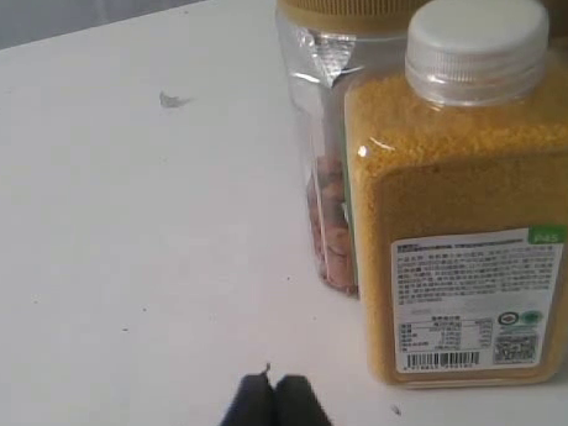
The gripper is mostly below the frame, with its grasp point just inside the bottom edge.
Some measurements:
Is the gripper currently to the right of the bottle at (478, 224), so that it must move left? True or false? False.
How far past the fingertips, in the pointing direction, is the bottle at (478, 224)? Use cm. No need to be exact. 9
